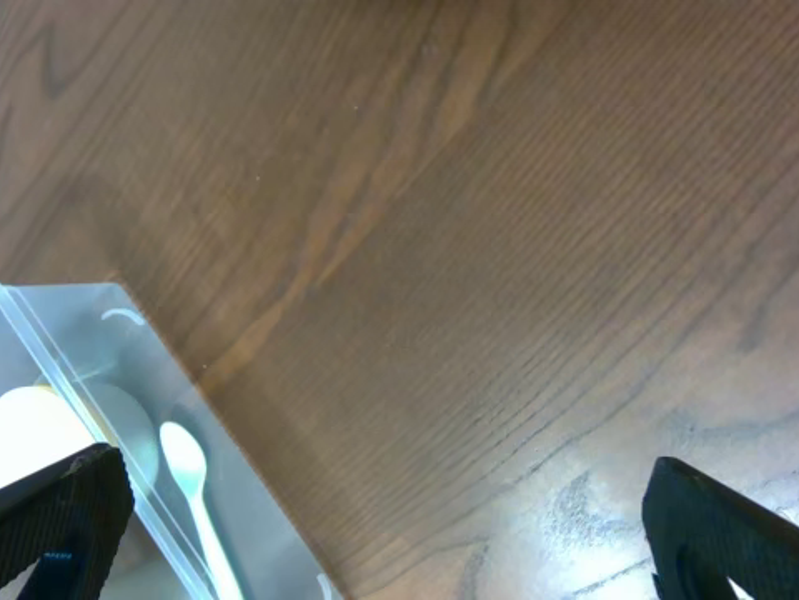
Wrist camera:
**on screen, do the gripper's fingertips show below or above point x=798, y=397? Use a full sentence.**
In the frame, the gripper's fingertips are below point x=798, y=397.

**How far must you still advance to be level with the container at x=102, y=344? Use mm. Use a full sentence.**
The along-axis distance from the fingertips to the container at x=102, y=344 works out to 281mm.

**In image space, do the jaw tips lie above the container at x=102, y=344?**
No.

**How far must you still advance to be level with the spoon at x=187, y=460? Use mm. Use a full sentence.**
The along-axis distance from the fingertips to the spoon at x=187, y=460 works out to 231mm.

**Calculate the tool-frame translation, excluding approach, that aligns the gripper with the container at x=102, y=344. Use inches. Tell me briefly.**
It's 8in left and 5in down.

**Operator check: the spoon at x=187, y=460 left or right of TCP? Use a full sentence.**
To bring the tool in line with the spoon at x=187, y=460, nudge it left.

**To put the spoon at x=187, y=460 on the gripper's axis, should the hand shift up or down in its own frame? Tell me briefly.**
Move the gripper down.

